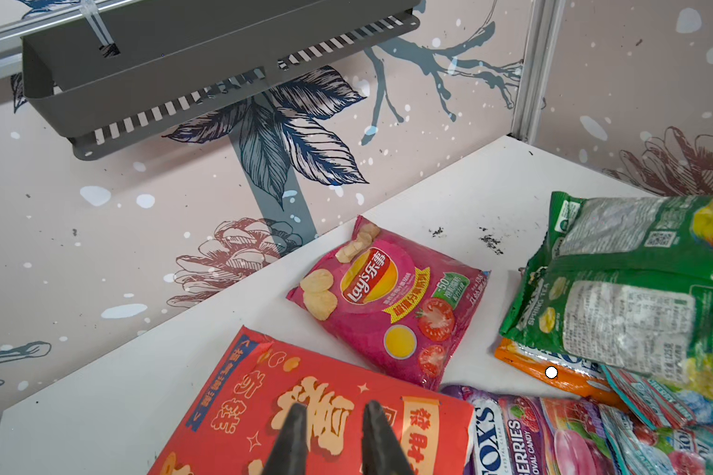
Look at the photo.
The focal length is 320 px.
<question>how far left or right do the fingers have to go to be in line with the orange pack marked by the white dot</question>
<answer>Right: 10.4 inches.</answer>
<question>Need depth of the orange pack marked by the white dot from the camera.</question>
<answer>14.8 inches.</answer>
